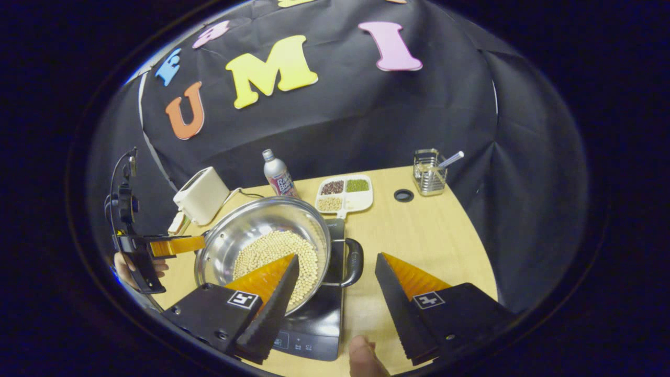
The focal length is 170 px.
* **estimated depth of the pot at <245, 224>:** 30.9 centimetres
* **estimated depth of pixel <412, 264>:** 25.3 centimetres
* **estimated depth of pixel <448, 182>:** 60.1 centimetres
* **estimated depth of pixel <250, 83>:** 42.0 centimetres
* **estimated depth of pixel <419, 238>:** 29.5 centimetres
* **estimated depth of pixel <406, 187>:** 43.4 centimetres
